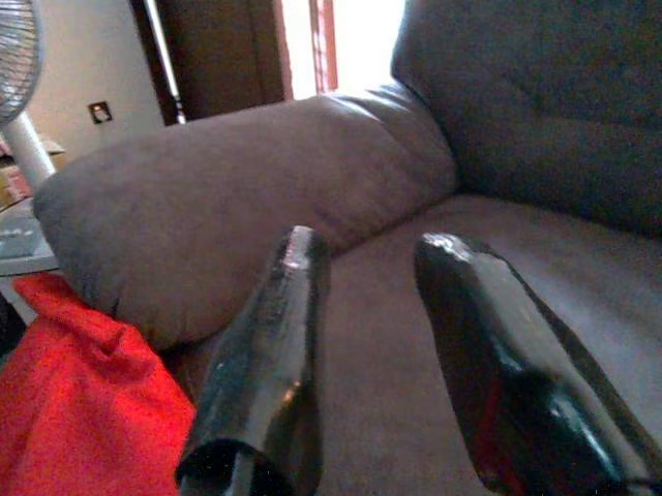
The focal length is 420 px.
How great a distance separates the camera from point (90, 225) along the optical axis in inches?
15.11

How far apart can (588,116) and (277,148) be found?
37.7 cm

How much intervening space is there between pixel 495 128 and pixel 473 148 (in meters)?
0.04

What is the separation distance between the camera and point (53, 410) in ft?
0.97

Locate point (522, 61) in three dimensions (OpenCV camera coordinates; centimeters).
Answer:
(25.1, -23.8, 54.7)

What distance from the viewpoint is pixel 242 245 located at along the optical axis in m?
0.41

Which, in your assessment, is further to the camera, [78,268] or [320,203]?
[320,203]

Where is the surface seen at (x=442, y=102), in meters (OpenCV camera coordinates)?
(0.168, -0.212, 0.633)

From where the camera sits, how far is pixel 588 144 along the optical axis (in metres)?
0.51

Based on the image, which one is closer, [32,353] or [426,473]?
[426,473]

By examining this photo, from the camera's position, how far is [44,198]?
0.43 metres

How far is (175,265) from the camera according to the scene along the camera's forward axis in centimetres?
38.1

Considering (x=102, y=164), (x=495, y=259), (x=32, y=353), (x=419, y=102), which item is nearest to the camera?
(x=495, y=259)

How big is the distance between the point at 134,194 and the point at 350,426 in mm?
287

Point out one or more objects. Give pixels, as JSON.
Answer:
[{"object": "sofa seat", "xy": [414, 301]}]

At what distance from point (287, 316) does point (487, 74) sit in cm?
61.3

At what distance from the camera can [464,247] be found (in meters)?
0.08

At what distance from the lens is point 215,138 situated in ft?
1.56
